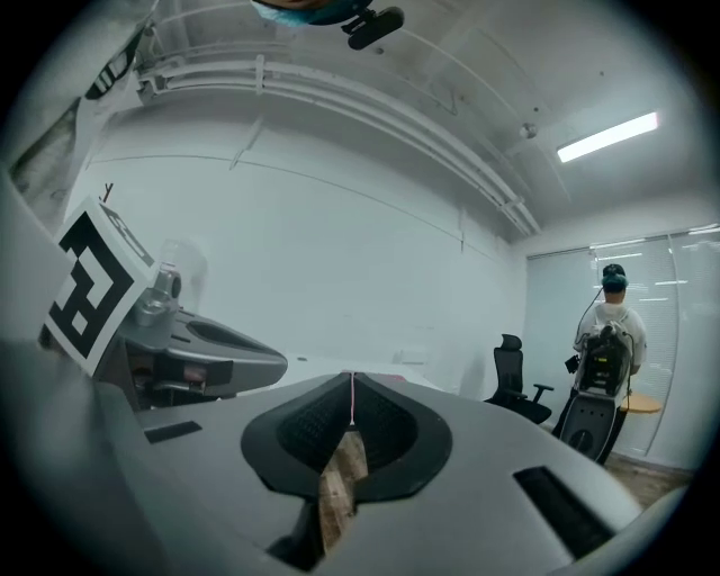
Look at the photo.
> Which is the more distant of the point at [497, 217] and the point at [286, 206]?
The point at [497, 217].
> In this picture, how far from the camera is the point at [331, 156]?
4.2 ft.
> what is distance of the point at [350, 174] to the camera
4.4 ft.
